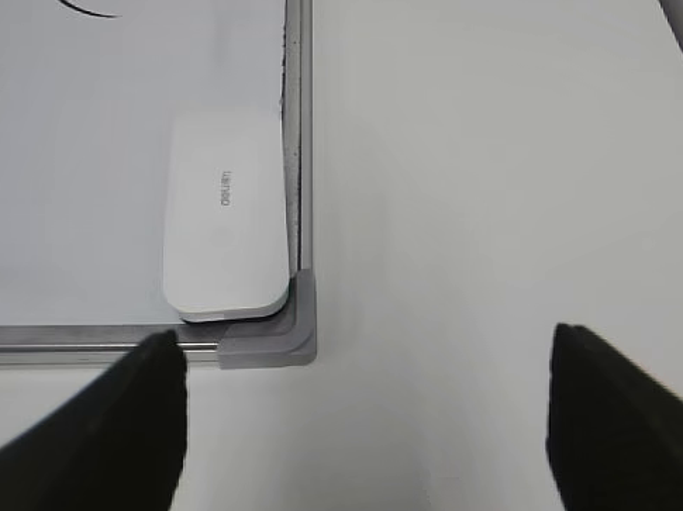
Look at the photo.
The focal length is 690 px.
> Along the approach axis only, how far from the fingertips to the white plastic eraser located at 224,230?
22.7 cm
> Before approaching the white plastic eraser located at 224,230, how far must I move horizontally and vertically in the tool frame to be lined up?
Left: 6.9 cm / down: 7.3 cm
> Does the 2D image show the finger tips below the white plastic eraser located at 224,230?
Yes
